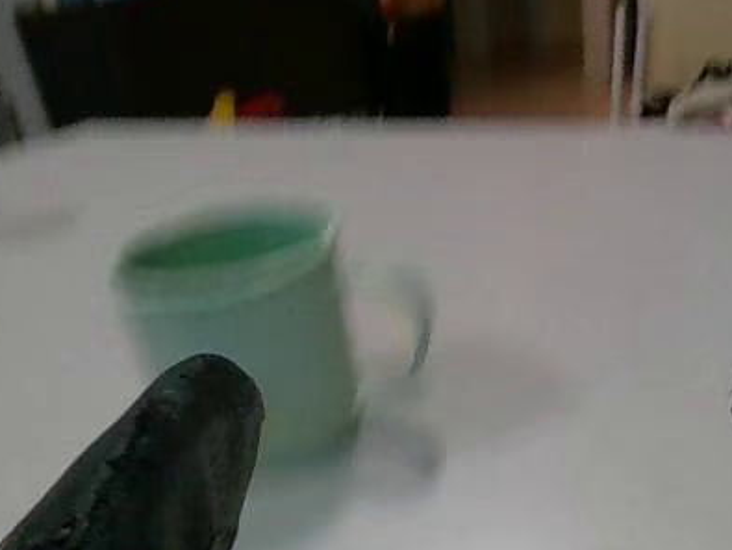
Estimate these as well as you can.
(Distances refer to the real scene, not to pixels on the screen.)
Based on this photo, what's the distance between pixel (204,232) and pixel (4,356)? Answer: 0.165 meters
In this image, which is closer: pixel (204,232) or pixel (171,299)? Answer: pixel (171,299)
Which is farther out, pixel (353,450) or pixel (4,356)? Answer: pixel (4,356)
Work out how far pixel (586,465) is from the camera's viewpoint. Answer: 0.253 meters
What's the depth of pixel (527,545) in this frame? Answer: 0.226 meters
